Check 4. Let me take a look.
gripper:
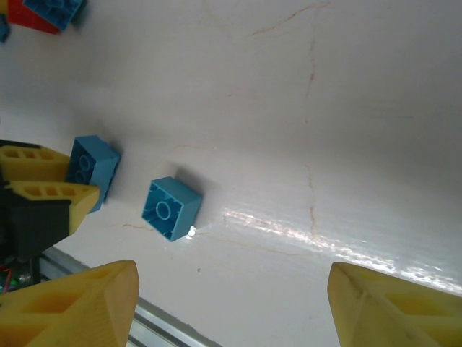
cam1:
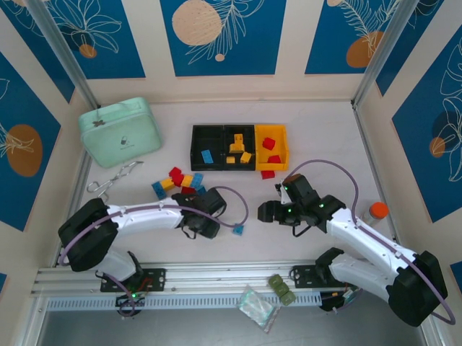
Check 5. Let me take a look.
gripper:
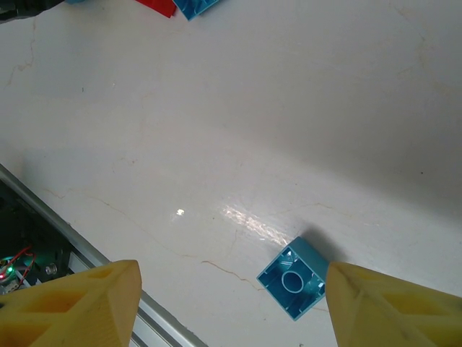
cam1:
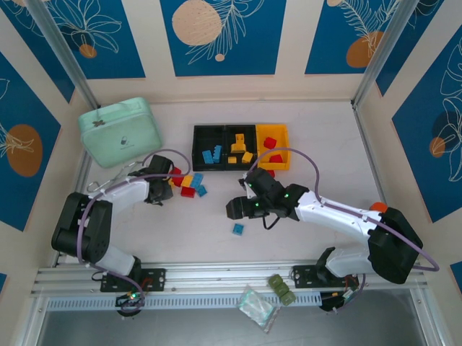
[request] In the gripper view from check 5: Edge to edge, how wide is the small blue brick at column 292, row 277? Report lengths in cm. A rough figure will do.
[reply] roughly 4 cm
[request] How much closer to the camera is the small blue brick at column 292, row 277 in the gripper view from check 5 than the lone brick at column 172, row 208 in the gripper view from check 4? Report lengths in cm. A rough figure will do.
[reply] 3 cm
